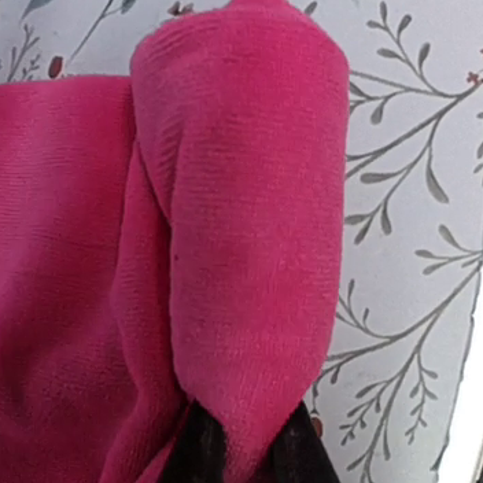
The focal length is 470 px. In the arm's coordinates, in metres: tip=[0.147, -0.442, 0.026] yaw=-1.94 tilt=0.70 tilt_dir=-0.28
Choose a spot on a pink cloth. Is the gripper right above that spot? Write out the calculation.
Pink cloth: pixel (54, 262)
Spot straight below the gripper: (248, 414)
Gap right in the picture ≈ -0.051 m
Gap up in the picture ≈ 0.034 m
Picture right, in the arm's axes = (cos(yaw), sin(yaw)) = (cos(-1.94), sin(-1.94)) = (-0.361, -0.933)
Picture up, in the arm's axes = (-sin(yaw), cos(yaw)) = (0.933, -0.361)
Move = gap right × picture right + gap up × picture up = -0.051 × (-0.361, -0.933) + 0.034 × (0.933, -0.361) = (0.050, 0.035) m
Goal = tip + move = (0.147, -0.442) + (0.050, 0.035) = (0.197, -0.407) m
Distance to move = √(0.050² + 0.035²) = 0.061 m
Lined up (within 0.02 m)? 0.061 ≥ 0.02, so no
